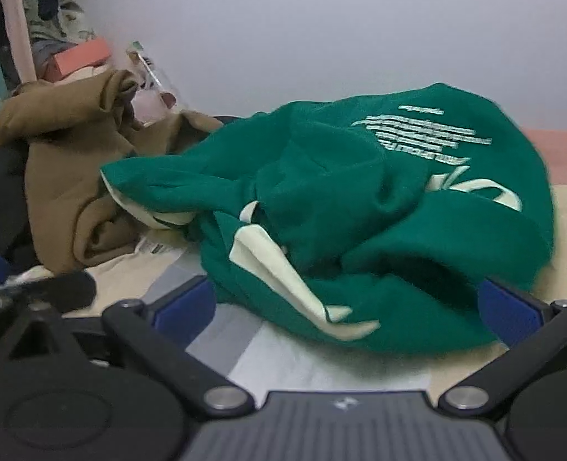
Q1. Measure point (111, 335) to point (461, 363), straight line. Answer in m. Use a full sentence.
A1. As the crow flies, point (111, 335) to point (461, 363) is 0.294m.

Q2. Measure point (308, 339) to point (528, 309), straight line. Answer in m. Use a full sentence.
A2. As the crow flies, point (308, 339) to point (528, 309) is 0.290m.

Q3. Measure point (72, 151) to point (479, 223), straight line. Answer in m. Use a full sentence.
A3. As the crow flies, point (72, 151) to point (479, 223) is 0.602m.

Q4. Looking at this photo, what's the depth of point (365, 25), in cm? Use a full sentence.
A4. From where the picture was taken, point (365, 25) is about 148.3cm away.

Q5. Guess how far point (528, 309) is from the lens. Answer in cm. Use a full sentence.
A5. The estimated depth of point (528, 309) from the camera is 9.7cm.

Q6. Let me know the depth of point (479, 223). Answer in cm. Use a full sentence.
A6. The distance between the lens and point (479, 223) is 31.9cm.

